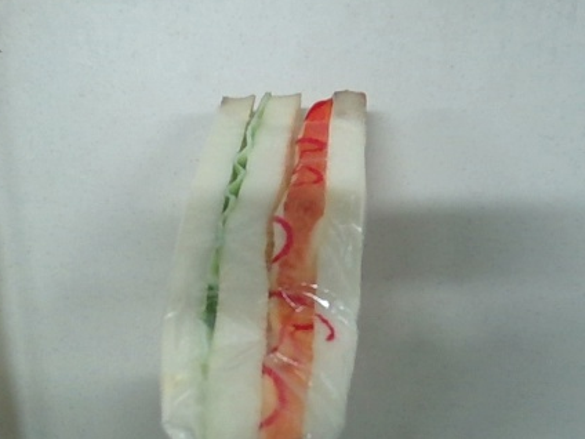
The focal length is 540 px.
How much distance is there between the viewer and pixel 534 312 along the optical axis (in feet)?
0.71

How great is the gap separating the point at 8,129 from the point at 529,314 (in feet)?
0.72

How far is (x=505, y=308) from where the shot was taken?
218mm

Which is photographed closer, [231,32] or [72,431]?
[231,32]

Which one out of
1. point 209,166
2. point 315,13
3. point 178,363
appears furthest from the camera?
point 315,13

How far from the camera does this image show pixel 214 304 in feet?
0.41

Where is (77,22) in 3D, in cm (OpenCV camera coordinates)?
(-8.0, -7.3, 20.4)

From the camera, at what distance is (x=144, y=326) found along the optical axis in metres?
0.22

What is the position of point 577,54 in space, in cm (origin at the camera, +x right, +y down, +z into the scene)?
(10.7, -6.1, 20.3)

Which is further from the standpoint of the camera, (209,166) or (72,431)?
(72,431)

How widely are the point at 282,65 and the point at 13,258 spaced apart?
0.13 metres

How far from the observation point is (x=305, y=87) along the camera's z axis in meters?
0.21

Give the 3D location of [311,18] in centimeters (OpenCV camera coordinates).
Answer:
(0.7, -7.4, 20.3)

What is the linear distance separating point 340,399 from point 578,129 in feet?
0.51

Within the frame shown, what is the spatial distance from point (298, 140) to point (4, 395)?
0.17m

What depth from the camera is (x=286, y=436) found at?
0.11m

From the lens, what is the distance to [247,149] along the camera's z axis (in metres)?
0.16

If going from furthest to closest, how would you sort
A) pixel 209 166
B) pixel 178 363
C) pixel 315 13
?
pixel 315 13
pixel 209 166
pixel 178 363

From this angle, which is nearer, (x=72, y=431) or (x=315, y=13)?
(x=315, y=13)

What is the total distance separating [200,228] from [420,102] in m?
0.11

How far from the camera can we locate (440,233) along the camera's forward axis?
214 mm

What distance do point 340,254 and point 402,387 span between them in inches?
4.56

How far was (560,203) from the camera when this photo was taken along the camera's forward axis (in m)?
0.21
